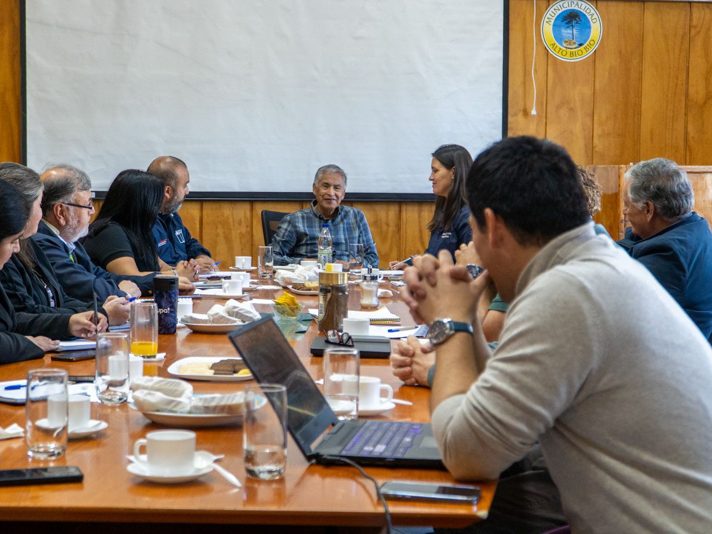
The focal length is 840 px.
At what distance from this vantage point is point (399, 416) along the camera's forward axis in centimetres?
165

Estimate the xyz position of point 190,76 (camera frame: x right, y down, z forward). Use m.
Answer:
(-1.12, -1.30, 5.70)

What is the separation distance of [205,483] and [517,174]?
0.68 metres

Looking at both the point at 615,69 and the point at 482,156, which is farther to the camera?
the point at 615,69

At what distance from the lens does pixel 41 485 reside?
1.20 m

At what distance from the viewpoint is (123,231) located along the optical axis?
415 centimetres

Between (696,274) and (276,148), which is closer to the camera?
(696,274)

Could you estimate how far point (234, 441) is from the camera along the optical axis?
1.44 m

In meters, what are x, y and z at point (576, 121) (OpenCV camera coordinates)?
(1.55, -1.03, 6.02)

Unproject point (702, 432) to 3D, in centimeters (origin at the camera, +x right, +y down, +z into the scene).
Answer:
(50, 24, 123)

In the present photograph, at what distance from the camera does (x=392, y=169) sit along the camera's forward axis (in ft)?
19.5

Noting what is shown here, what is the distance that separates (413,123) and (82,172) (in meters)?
2.99

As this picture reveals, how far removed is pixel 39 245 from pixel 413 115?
3.31 metres

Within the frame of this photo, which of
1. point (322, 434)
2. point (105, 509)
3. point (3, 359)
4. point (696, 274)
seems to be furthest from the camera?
point (696, 274)

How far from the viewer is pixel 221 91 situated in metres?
5.74

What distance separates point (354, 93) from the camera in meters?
5.85

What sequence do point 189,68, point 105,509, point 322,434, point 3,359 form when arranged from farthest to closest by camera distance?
point 189,68 → point 3,359 → point 322,434 → point 105,509

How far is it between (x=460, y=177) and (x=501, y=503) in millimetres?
2914

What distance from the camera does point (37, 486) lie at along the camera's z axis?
1.19 metres

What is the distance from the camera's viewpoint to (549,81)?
5983mm

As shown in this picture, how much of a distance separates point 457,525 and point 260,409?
0.33m

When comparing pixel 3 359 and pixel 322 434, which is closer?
pixel 322 434

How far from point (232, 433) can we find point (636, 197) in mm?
2319
